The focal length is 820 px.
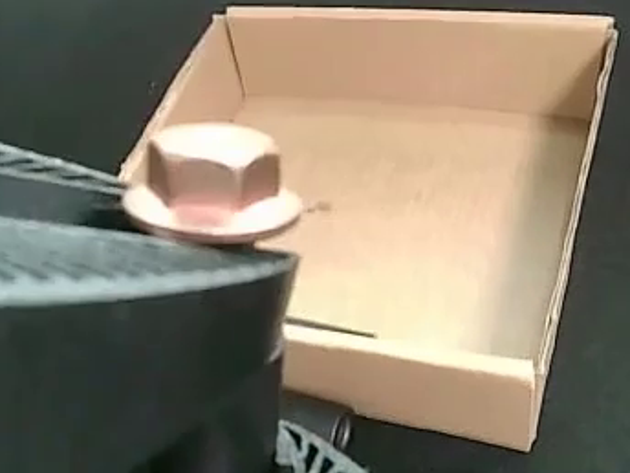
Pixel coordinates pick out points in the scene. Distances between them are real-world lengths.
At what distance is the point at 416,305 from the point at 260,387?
18.6 cm

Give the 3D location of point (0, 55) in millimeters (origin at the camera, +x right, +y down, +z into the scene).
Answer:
(-171, -98, 451)

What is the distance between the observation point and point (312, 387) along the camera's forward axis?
25.4 centimetres

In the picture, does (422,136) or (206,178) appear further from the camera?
(422,136)

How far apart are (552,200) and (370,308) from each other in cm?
8.0

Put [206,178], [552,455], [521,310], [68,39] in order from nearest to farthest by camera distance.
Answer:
[206,178] < [552,455] < [521,310] < [68,39]

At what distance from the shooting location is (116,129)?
0.392 metres

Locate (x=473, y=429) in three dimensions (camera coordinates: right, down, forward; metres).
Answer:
(0.048, 0.058, 0.249)

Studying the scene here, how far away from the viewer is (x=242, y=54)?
0.365 m

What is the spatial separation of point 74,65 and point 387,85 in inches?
6.89

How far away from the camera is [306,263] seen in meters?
0.312

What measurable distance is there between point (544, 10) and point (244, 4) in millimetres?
149

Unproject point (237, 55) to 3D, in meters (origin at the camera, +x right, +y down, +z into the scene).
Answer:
(-0.034, -0.078, 0.366)

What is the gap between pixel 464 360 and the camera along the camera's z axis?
0.737 feet

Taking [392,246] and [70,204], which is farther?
[392,246]

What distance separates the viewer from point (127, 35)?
0.442 metres

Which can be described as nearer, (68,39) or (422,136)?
(422,136)

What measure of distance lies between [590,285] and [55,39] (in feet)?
1.022

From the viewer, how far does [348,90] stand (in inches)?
14.25

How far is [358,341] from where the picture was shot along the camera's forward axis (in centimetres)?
23.4

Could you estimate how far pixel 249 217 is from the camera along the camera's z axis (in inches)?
3.76

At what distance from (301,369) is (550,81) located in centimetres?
15.9

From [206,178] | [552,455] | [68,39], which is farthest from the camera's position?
[68,39]
